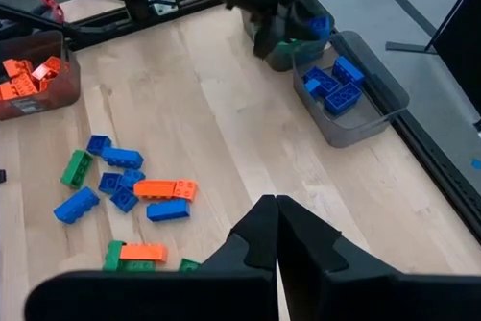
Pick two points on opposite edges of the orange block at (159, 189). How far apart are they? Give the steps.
Real size: about 6.8 cm
Endpoints: (133, 188), (174, 190)
Size in the image = sqrt((174 - 133)^2 + (190 - 188)^2) = 41 px
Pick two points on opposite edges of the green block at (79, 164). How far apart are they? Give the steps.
Real size: about 6.6 cm
Endpoints: (69, 185), (86, 152)
Size in the image = sqrt((86 - 69)^2 + (185 - 152)^2) = 37 px
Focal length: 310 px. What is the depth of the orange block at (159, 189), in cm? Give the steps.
Distance from the camera = focal length * real size / size in the image = 310 * 6.8 / 41 = 51.4 cm
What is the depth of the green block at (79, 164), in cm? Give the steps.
Distance from the camera = focal length * real size / size in the image = 310 * 6.6 / 37 = 55.3 cm
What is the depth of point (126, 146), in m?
0.59
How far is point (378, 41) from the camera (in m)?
1.79
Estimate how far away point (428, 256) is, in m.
0.47
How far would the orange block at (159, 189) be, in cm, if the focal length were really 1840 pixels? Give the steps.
Distance from the camera = focal length * real size / size in the image = 1840 * 6.8 / 41 = 305.2 cm
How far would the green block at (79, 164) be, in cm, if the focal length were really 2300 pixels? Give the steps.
Distance from the camera = focal length * real size / size in the image = 2300 * 6.6 / 37 = 410.3 cm
